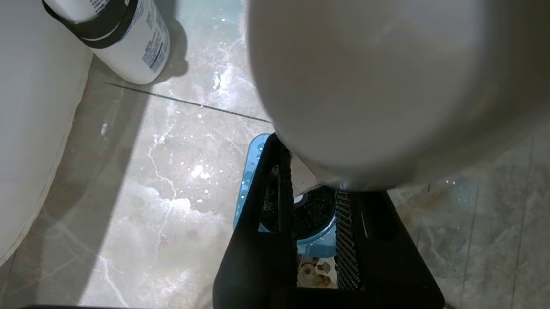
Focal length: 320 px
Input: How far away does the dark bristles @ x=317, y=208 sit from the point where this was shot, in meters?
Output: 0.286 m
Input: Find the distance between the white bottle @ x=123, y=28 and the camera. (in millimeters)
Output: 306 mm
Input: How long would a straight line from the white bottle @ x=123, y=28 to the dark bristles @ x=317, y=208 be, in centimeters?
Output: 25.4 cm
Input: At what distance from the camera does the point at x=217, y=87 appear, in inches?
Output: 18.0 in
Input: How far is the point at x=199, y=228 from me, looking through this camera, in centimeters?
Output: 44.0 cm
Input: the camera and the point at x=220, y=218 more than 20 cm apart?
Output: yes
